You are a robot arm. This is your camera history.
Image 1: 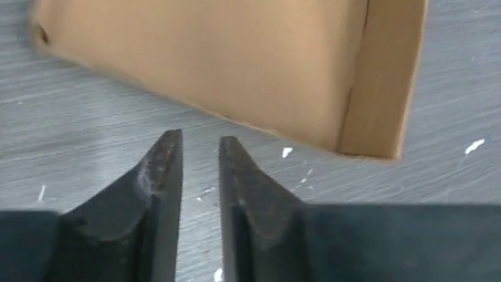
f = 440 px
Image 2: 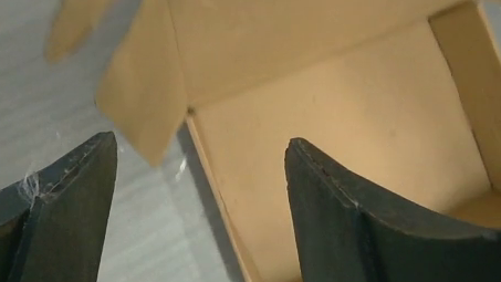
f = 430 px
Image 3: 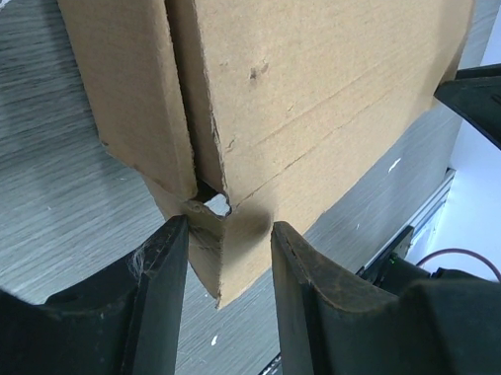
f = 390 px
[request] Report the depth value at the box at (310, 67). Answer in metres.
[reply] around 0.138m
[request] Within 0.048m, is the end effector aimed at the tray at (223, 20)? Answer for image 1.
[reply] no
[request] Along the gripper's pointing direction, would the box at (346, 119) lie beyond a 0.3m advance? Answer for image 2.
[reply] no
